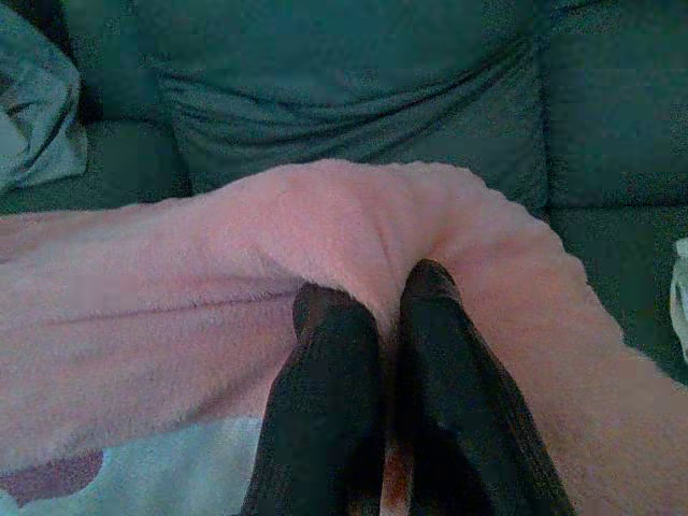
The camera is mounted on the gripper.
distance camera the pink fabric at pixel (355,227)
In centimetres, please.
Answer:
About 8 cm
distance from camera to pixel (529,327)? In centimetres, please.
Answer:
About 11 cm
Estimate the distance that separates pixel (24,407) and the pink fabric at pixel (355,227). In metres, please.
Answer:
About 0.08 m
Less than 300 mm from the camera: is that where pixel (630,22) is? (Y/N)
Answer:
N
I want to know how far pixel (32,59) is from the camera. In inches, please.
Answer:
About 23 in
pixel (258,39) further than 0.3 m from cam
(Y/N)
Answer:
Y
